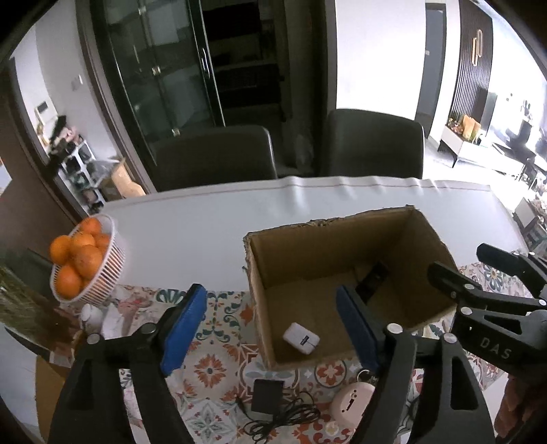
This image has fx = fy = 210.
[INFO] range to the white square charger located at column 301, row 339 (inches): 9.6
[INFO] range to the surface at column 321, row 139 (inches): 58.1
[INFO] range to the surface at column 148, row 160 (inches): 57.6
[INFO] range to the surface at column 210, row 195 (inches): 20.6
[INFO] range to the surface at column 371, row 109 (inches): 42.1
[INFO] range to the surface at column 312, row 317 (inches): 12.0
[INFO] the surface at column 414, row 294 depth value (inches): 10.2
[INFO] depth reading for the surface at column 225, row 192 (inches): 20.6
